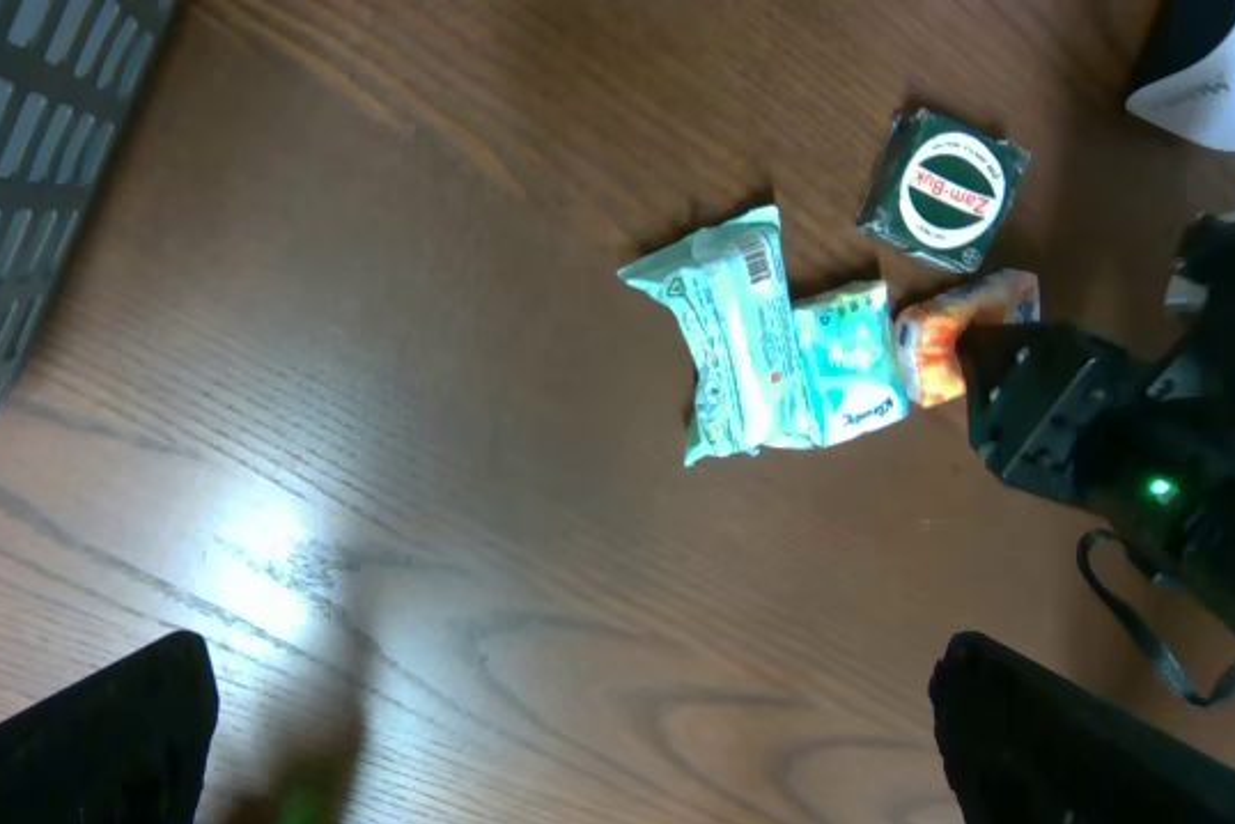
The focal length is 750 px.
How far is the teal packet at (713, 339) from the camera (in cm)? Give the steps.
True size ≈ 10.7 cm
Edge pixels: (697, 233), (731, 453)
Size in pixels = sqrt((731 - 697)^2 + (453 - 233)^2) = 223 px
Distance from the camera = focal length * true size / size in pixels = 750 * 10.7 / 223 = 36.0 cm
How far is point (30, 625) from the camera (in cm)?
35.3
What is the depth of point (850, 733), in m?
0.45
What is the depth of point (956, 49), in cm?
38.2
